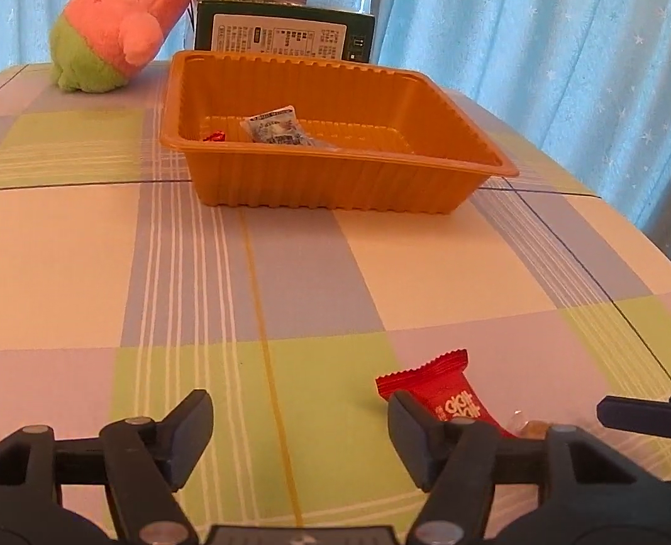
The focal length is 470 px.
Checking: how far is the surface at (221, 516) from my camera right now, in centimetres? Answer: ~16.6 centimetres
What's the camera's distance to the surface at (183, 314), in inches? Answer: ~9.9 inches
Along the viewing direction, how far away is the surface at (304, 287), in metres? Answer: ~0.290 metres
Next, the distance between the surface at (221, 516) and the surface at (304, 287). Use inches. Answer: ~6.1 inches
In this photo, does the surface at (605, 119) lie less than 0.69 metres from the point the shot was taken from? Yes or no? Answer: No
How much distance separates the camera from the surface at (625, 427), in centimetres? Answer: ~21.3 centimetres
